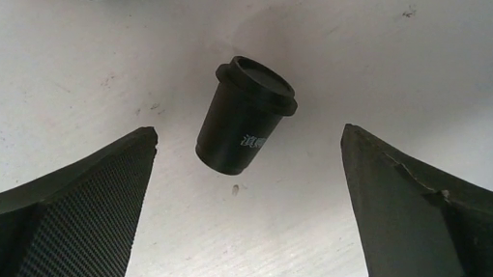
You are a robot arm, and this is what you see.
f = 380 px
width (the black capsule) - 2.9 cm
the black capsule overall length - 4.9 cm
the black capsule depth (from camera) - 14.9 cm
